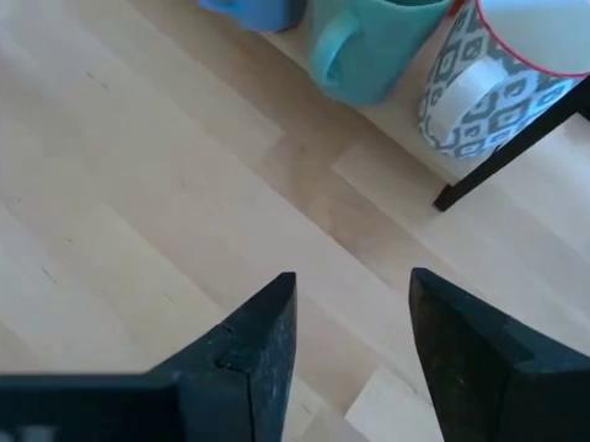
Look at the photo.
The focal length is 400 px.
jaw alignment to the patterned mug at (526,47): right by 100 millimetres / up by 69 millimetres
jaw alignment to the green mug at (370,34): right by 21 millimetres / up by 77 millimetres
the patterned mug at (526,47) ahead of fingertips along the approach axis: 131 millimetres
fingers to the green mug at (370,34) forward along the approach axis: 163 millimetres
